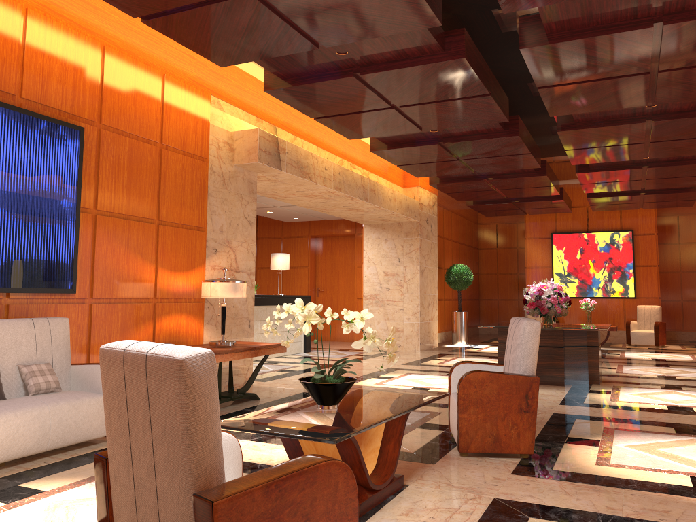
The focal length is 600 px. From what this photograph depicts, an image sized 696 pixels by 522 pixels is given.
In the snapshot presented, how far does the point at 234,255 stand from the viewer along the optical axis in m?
7.40

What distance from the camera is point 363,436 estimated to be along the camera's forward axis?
3.66 metres

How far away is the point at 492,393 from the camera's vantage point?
4220mm

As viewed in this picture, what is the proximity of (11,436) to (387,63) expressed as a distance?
14.2 ft

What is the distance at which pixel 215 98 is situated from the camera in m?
7.18

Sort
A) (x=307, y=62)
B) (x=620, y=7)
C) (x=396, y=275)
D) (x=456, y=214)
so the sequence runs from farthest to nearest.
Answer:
1. (x=456, y=214)
2. (x=396, y=275)
3. (x=307, y=62)
4. (x=620, y=7)

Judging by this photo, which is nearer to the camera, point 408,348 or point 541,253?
point 408,348

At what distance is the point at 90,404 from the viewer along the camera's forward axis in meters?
4.40

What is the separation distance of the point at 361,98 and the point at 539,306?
3905mm

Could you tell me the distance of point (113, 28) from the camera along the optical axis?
5744mm

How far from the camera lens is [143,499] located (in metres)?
1.86

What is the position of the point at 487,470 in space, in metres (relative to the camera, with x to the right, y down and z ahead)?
(0.91, 1.52, 3.92)

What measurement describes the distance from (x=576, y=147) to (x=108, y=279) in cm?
651

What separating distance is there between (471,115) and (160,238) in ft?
12.6

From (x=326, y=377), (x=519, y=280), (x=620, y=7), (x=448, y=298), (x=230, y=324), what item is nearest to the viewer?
(x=326, y=377)

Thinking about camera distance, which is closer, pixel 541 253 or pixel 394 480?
pixel 394 480

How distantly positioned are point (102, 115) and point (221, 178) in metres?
1.88

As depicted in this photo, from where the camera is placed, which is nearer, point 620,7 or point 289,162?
point 620,7

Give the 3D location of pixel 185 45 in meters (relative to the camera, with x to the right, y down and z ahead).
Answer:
(-1.41, -1.66, 5.23)

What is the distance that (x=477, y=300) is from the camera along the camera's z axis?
61.6ft

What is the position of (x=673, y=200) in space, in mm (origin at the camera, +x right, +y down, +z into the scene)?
(7218, -799, 13339)

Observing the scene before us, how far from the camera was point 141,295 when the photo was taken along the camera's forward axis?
5.91 m

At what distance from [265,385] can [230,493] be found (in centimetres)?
609
